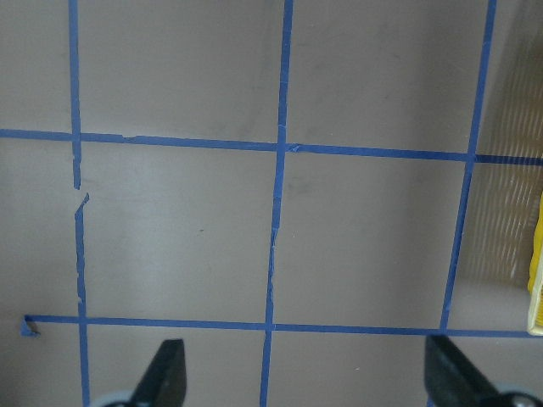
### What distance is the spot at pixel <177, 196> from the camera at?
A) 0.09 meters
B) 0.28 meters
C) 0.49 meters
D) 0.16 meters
C) 0.49 meters

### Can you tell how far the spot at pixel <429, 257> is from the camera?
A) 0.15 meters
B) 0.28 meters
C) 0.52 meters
C) 0.52 meters

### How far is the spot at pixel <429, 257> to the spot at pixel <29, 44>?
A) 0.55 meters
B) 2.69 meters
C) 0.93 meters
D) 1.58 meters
A) 0.55 meters

